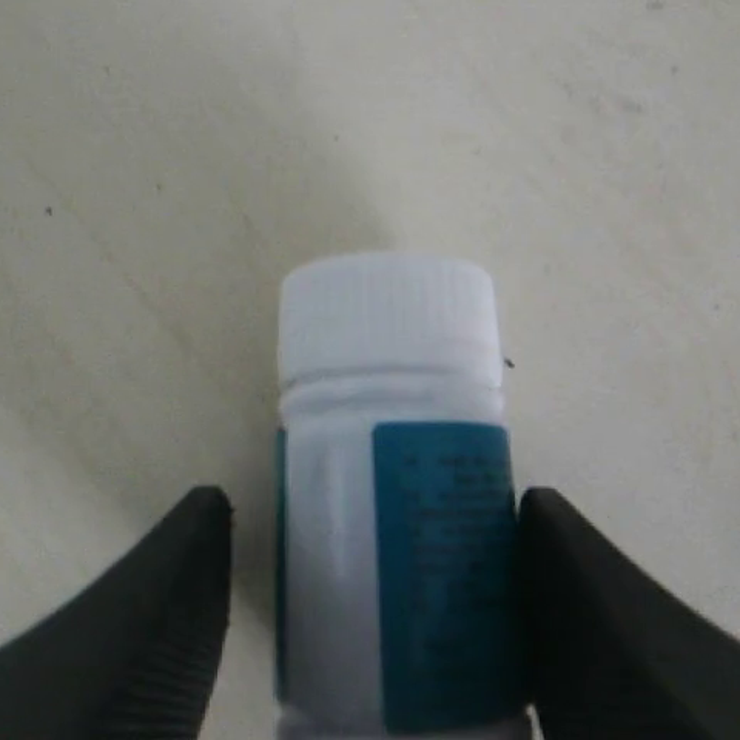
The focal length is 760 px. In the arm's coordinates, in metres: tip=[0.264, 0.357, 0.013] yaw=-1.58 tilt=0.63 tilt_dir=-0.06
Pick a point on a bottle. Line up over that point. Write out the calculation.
Bottle: at (396, 632)
Spot straight below the gripper: (379, 540)
Offset right in the image ~ 0.001 m
Offset up in the image ~ -0.011 m
Image right, in the arm's axes = (cos(yaw), sin(yaw)) = (cos(-1.58), sin(-1.58)) = (-0.009, -1.000)
Image up, in the arm's axes = (-sin(yaw), cos(yaw)) = (1.000, -0.009)
Move = offset right * image right + offset up * image up = 0.001 * (-0.009, -1.000) + (-0.011) * (1.000, -0.009) = (-0.011, -0.001) m
Goal = tip + move = (0.264, 0.357) + (-0.011, -0.001) = (0.253, 0.356) m
Distance to move = sqrt((-0.011)**2 + (-0.001)**2) = 0.011 m
Lined up before the move (within 0.02 m)? 0.011 < 0.02, so yes
